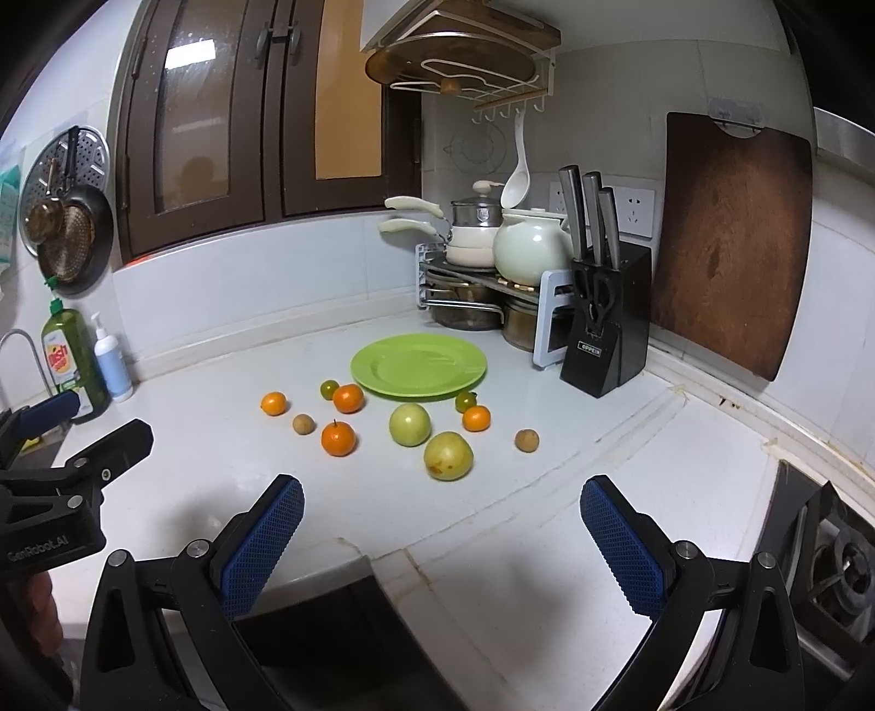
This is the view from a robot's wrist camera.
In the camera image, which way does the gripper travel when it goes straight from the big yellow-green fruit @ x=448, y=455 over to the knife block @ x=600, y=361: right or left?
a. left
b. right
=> b
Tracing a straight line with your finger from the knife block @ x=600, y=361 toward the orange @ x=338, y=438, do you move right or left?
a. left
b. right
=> a
